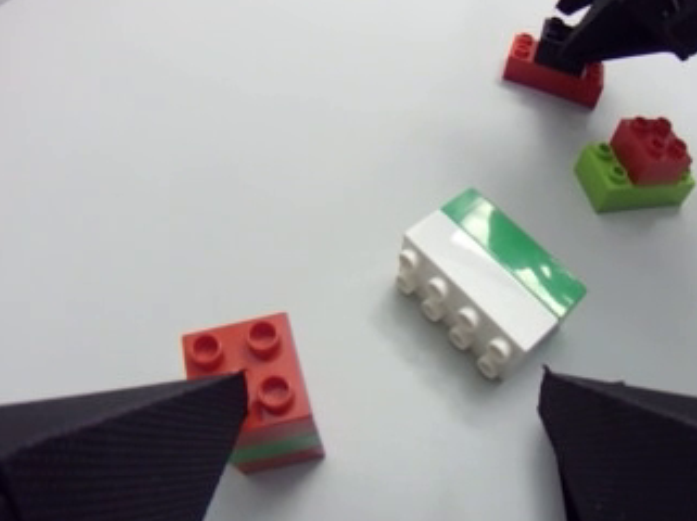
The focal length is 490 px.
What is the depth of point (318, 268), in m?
0.210
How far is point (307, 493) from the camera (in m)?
0.158
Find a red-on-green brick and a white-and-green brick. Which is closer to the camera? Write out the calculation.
Red-on-green brick: pixel (257, 387), depth ≈ 11.9 cm
White-and-green brick: pixel (491, 285), depth ≈ 17.4 cm
Compare the depths: 11.9 < 17.4
Closer to the camera: red-on-green brick
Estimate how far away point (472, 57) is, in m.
0.308
